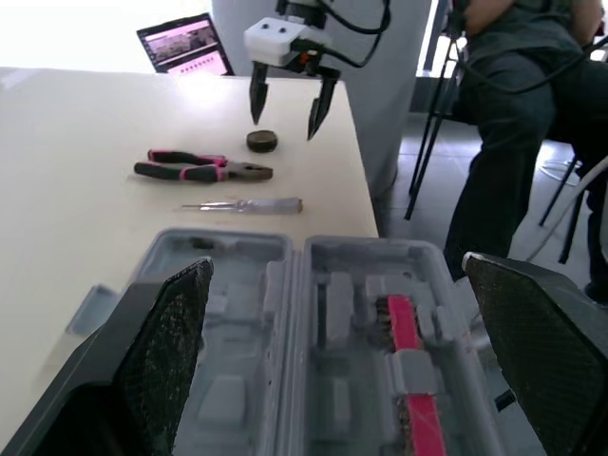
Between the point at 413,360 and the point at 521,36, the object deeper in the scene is the point at 521,36.
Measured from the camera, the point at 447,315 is 25.9 cm away.
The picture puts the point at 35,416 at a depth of 5.4 cm.
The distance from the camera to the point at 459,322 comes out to 25.3 cm.
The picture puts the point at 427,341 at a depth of 24.8 cm.
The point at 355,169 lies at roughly 43.5 cm from the camera.
